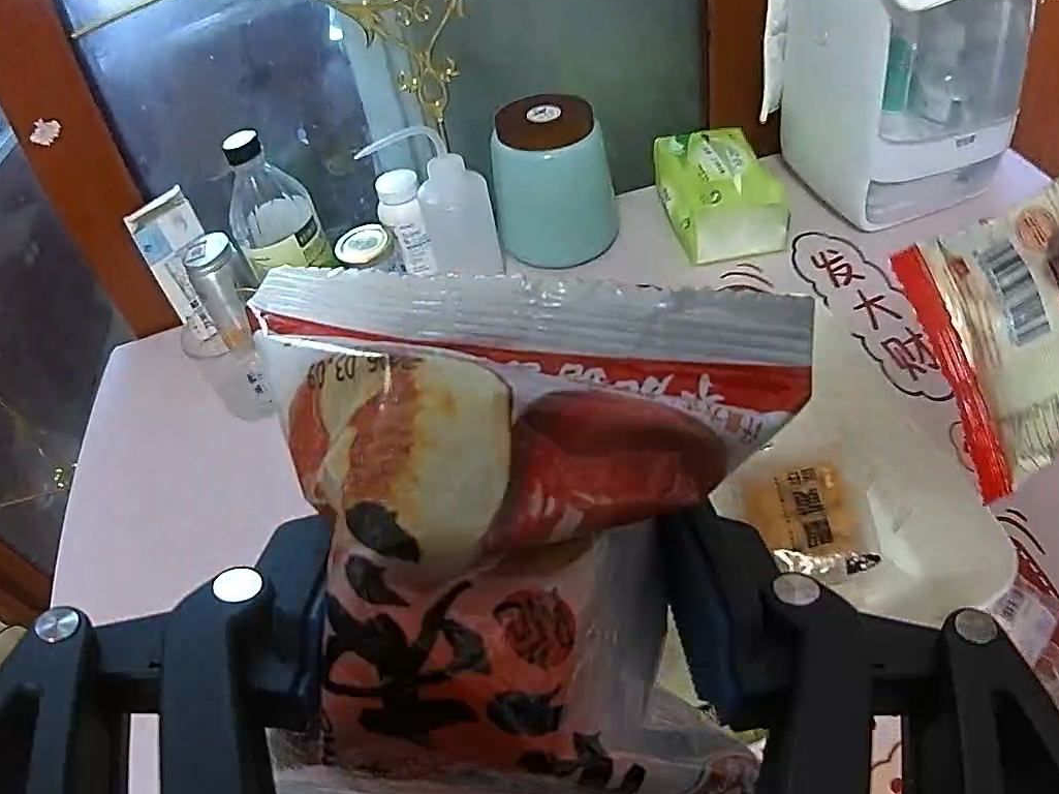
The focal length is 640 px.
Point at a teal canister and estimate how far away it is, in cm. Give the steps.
Location: (554, 190)
Edges: (495, 189), (609, 173)
Apparent size = sqrt((609 - 495)^2 + (189 - 173)^2) = 115 px
Physical size ≈ 10.1 cm
Distance from the camera = focal length * physical size / apparent size = 640 * 10.1 / 115 = 56.2 cm
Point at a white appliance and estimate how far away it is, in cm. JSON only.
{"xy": [899, 32], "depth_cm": 41.8}
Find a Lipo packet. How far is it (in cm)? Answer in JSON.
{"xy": [1041, 368], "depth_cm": 12.0}
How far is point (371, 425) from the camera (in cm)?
7.4
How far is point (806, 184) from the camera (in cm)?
60.7
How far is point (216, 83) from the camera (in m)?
0.504
